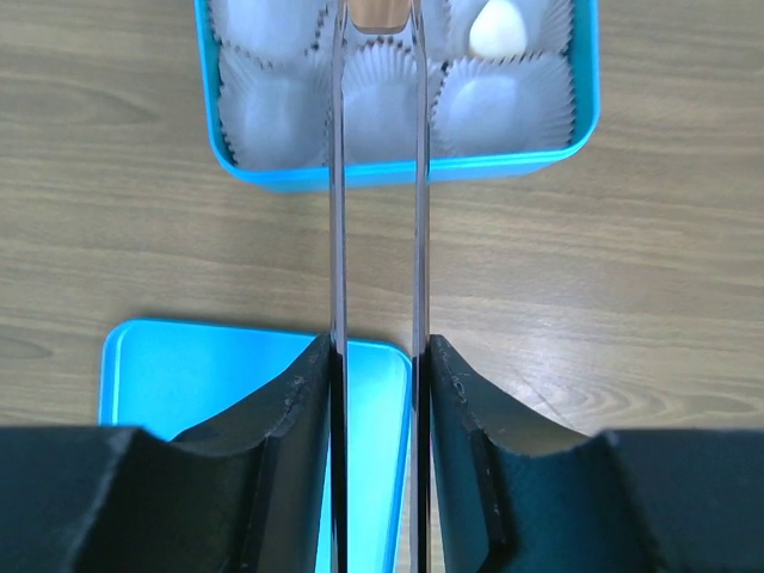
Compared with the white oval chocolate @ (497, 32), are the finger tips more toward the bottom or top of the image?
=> bottom
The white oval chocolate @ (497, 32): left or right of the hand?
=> right
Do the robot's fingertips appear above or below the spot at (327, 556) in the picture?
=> above
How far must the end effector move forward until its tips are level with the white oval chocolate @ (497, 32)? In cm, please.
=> 18.1 centimetres
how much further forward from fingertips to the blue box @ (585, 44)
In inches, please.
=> 6.0 inches
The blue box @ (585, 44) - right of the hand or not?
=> yes
